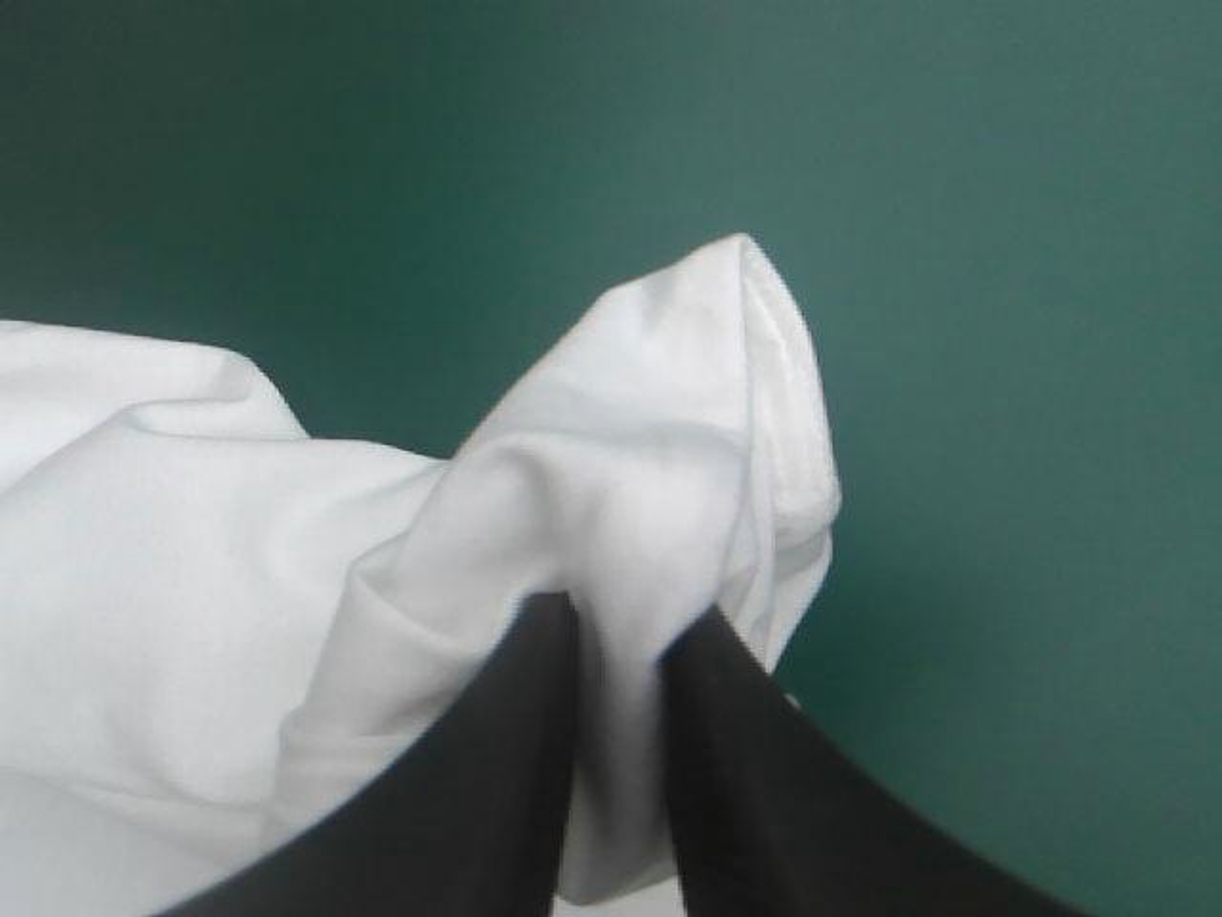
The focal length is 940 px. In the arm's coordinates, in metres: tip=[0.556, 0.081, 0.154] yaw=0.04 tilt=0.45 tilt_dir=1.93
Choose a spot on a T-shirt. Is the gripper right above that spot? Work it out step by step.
T-shirt: at (631, 480)
Going straight down, the gripper lands at: (619, 662)
Error right in the image ≈ 0.003 m
Error up in the image ≈ 0.024 m
Image right, in the arm's axes = (cos(yaw), sin(yaw)) = (cos(0.04), sin(0.04)) = (0.999, 0.040)
Image up, in the arm's axes = (-sin(yaw), cos(yaw)) = (-0.040, 0.999)
Move = error right · image right + error up · image up = 0.003 · (0.999, 0.040) + 0.024 · (-0.040, 0.999) = (0.002, 0.024) m
Target = tip + move = (0.556, 0.081) + (0.002, 0.024) = (0.558, 0.105) m
Length of the move = √(0.002² + 0.024²) = 0.024 m
Lined up (within 0.02 m)? 0.024 ≥ 0.02, so no
